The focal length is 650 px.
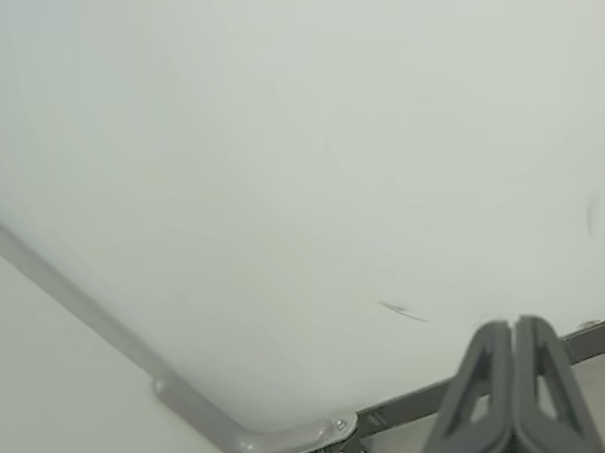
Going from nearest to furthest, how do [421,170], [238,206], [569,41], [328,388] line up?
[569,41], [421,170], [238,206], [328,388]

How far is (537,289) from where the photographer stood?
675 millimetres

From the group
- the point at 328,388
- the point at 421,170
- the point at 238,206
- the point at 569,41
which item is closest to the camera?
the point at 569,41

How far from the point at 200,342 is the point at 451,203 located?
0.400 m

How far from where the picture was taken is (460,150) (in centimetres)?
61.5

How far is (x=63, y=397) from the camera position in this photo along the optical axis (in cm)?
80.4

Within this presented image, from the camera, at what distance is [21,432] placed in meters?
0.756

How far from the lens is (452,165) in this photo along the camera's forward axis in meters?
0.628

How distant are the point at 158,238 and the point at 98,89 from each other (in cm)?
17.2

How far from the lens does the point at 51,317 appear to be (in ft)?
2.754

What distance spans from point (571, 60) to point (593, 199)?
13.9 centimetres

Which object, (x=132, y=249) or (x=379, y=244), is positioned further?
(x=132, y=249)

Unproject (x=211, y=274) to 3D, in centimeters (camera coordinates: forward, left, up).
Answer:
(80.7, 10.2, -5.8)

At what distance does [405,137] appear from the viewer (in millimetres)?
629

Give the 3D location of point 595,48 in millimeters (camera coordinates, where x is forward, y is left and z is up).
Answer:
(522, -240, 152)

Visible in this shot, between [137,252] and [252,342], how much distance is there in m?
0.170

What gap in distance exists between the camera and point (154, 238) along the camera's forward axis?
80.0 centimetres

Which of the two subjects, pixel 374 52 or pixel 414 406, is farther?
pixel 414 406

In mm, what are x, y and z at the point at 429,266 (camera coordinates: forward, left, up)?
(706, -136, -43)

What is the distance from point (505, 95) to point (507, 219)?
0.132 m

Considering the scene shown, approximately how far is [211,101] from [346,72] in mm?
139

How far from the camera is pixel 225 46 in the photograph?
638mm

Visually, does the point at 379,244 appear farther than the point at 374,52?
Yes
